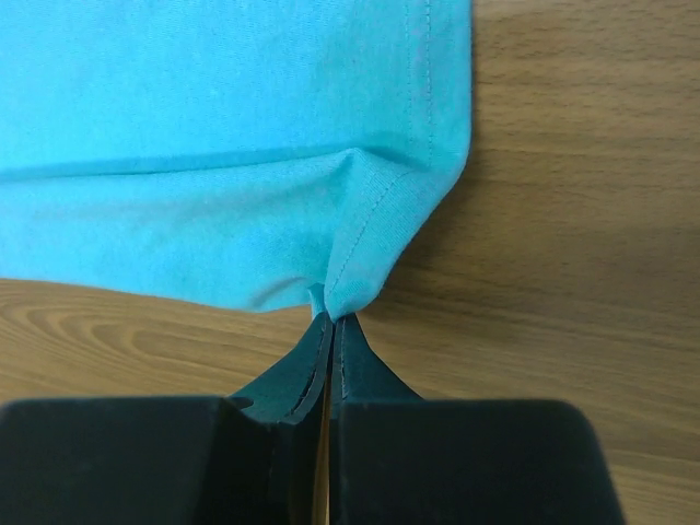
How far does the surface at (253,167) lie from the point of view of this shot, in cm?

14.9 centimetres

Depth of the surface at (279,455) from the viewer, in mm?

49 millimetres

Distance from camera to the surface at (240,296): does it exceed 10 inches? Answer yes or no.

no

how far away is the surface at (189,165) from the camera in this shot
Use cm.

15.8 centimetres

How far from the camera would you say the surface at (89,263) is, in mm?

188 millimetres

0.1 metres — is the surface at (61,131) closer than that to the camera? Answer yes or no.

no

